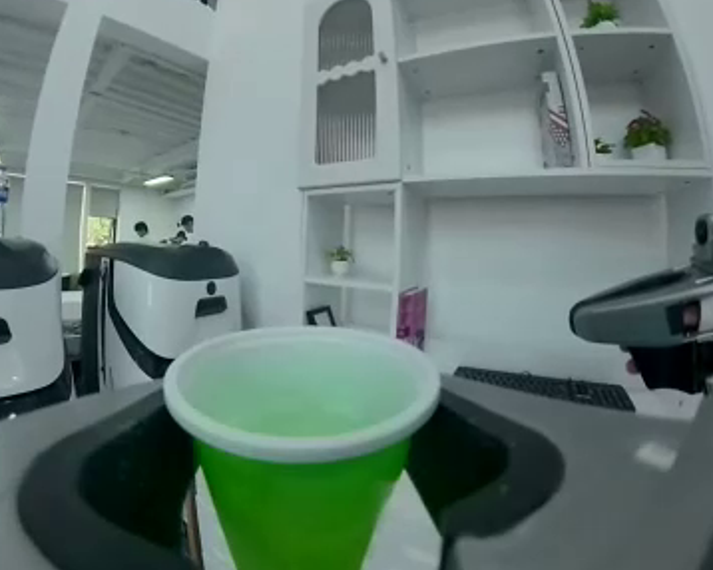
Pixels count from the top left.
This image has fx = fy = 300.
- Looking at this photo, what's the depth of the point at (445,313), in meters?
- The depth is 0.940 m.
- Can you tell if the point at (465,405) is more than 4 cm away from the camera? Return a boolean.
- True
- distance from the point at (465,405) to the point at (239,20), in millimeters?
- Roughly 2092 mm in a straight line.
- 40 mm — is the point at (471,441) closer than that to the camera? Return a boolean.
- False
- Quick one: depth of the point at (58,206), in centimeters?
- The depth is 93.8 cm.
